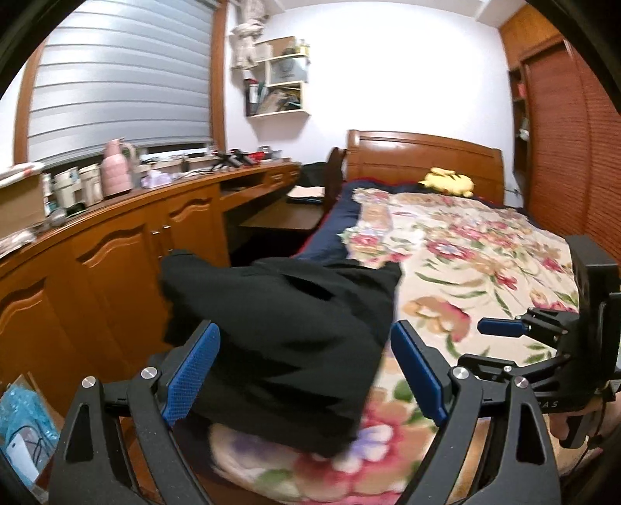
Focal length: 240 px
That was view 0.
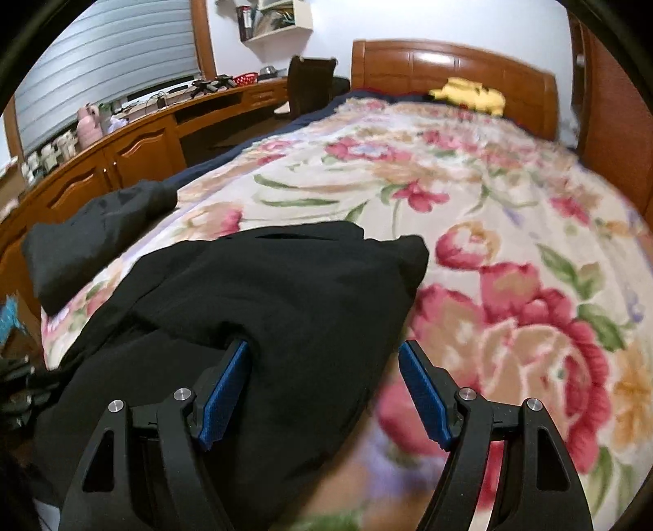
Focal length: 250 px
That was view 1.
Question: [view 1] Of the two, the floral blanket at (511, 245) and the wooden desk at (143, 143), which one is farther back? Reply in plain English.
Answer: Comparing how far the floral blanket at (511, 245) and the wooden desk at (143, 143) are from the camera, the farther is the wooden desk.

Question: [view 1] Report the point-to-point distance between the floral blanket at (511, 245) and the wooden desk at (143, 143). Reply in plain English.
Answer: A straight line from the floral blanket at (511, 245) to the wooden desk at (143, 143) would be 140.2 cm long.

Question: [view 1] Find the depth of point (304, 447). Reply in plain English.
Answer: Looking through the camera, point (304, 447) is about 11.6 cm away.

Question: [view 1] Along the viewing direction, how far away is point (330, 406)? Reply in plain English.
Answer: From the lens, point (330, 406) is about 13.2 cm away.

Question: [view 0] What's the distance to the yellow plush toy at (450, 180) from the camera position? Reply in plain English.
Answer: The image puts the yellow plush toy at (450, 180) at a depth of 154.0 cm.

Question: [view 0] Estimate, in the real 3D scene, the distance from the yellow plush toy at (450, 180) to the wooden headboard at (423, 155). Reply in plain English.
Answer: The distance from the yellow plush toy at (450, 180) to the wooden headboard at (423, 155) is 32.2 cm.

